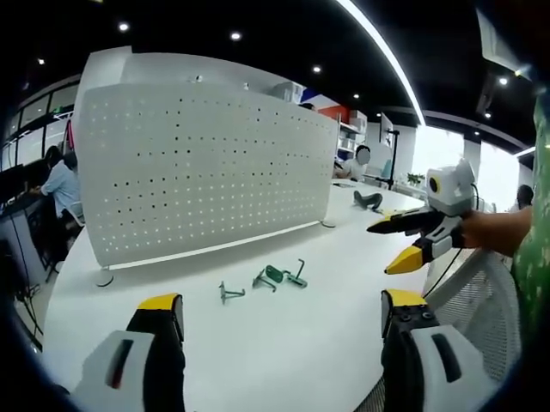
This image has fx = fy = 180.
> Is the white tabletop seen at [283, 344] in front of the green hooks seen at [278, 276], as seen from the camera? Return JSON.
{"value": true}
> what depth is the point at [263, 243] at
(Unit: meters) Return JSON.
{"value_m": 0.472}
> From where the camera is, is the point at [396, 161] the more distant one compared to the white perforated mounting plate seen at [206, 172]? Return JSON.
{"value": true}
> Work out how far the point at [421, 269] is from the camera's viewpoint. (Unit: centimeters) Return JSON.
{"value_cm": 36.8}
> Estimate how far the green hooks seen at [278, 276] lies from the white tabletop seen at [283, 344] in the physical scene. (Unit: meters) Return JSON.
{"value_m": 0.142}
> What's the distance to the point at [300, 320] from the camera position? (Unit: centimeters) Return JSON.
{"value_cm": 24.5}
